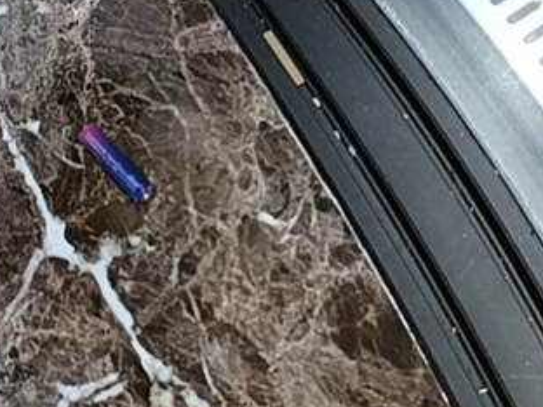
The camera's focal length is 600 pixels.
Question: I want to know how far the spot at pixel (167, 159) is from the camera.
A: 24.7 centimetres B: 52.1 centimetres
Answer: A

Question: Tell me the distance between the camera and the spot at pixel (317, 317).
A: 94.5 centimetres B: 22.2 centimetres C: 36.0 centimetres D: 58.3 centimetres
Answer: B

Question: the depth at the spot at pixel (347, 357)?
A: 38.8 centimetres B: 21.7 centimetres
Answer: B

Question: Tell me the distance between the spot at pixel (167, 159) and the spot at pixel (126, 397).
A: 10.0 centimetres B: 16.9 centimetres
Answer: A

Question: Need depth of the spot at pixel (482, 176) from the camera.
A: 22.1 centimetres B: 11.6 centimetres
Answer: A

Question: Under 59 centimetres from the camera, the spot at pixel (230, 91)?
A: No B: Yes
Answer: B

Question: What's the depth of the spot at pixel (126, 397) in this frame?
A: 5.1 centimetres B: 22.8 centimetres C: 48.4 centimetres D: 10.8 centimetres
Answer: B

